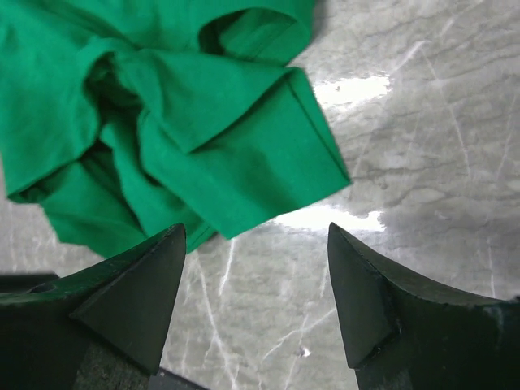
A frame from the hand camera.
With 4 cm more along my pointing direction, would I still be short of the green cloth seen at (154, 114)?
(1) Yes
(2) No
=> (1) Yes
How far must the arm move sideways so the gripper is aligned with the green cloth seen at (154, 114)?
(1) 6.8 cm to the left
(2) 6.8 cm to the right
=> (1) 6.8 cm to the left
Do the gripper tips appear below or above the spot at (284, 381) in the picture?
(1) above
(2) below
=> (1) above
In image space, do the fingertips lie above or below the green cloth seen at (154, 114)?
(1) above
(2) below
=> (2) below
